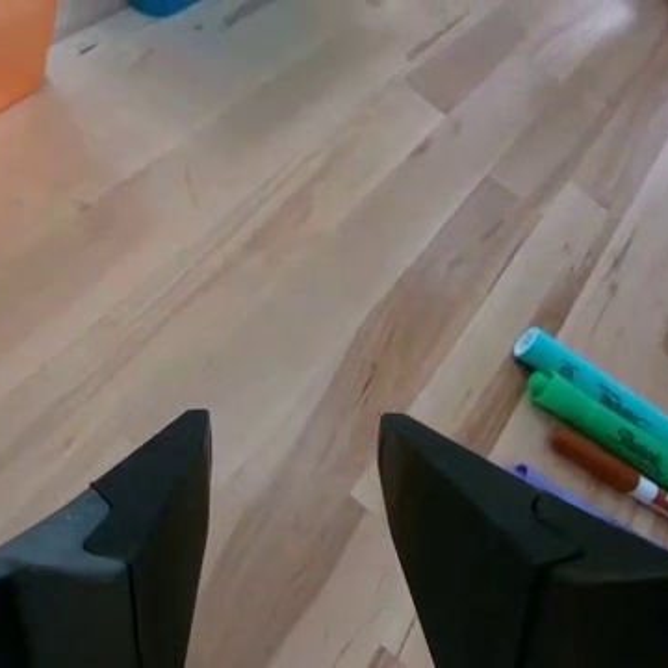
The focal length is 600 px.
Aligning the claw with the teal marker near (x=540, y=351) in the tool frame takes 0.140 metres to the right and 0.056 metres down.
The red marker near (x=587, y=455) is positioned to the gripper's right.
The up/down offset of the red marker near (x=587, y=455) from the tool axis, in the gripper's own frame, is 0.100 metres down.
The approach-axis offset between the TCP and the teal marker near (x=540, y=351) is 0.194 metres.
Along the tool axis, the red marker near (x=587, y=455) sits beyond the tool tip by 0.164 metres.
